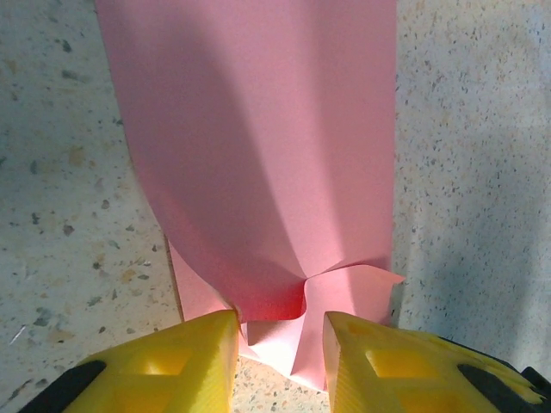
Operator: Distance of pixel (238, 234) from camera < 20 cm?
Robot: Yes.
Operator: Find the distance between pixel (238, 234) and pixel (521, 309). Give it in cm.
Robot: 30.9 cm.
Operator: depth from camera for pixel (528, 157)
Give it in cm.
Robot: 24.6 cm.
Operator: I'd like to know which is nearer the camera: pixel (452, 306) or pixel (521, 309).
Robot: Pixel (452, 306).
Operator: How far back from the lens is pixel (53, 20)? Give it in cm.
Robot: 6.9 cm.
